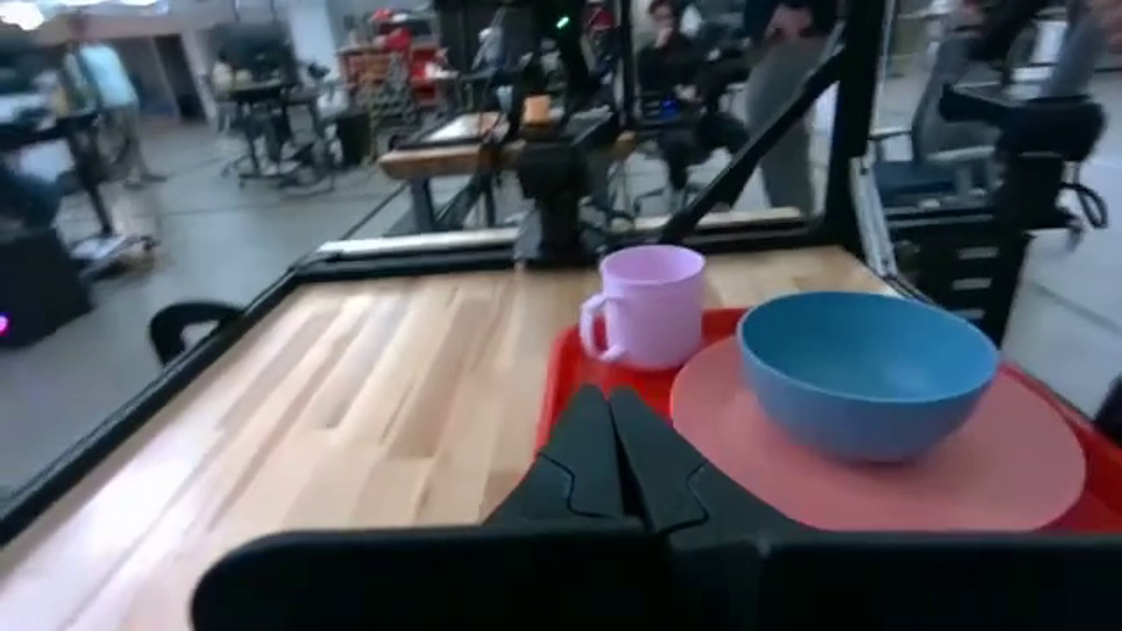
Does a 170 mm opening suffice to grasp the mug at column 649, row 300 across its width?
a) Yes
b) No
a) Yes
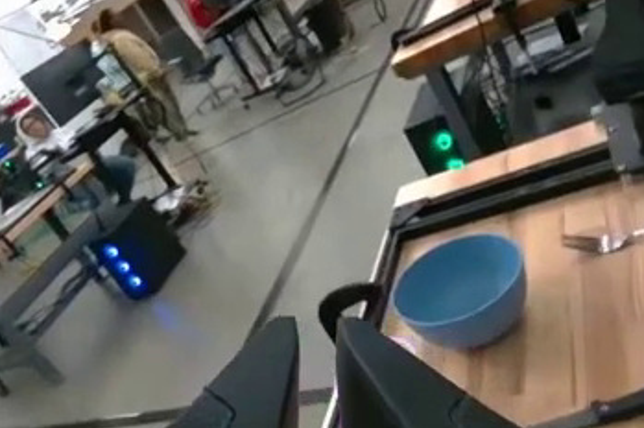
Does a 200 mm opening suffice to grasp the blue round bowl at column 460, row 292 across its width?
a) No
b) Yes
b) Yes
